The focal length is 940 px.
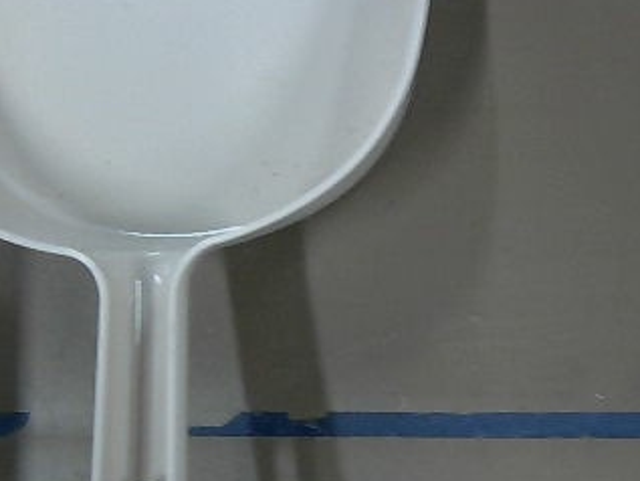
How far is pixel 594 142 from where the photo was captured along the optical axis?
33.6cm

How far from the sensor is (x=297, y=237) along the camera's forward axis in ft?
1.150

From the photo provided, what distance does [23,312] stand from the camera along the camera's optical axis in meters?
0.368

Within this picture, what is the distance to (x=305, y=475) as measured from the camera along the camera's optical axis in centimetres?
33.6

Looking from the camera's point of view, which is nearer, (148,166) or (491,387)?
(491,387)

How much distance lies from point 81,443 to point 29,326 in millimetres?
50

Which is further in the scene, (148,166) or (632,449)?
(148,166)

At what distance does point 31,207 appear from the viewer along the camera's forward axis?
1.220ft

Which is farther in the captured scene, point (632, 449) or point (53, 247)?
point (53, 247)

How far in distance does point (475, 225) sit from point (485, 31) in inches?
2.86

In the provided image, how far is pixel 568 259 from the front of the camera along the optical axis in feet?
1.084

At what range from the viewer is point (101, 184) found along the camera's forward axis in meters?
0.369

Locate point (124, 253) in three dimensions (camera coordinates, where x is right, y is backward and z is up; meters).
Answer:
(-0.068, -0.333, -0.005)

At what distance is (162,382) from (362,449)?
0.075 meters

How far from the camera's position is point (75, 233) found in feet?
1.167

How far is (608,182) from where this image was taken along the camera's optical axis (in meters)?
0.332

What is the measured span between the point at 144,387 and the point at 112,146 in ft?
0.338

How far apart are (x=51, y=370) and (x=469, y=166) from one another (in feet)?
0.573

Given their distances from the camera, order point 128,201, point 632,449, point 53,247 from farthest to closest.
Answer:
point 128,201 > point 53,247 > point 632,449

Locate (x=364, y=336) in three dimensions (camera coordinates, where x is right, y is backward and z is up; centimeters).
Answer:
(1.6, -34.0, -3.5)

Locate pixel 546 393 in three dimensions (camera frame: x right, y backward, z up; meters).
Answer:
(0.080, -0.324, -0.054)

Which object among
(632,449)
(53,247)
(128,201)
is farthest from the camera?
(128,201)

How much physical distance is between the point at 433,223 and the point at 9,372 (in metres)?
0.170
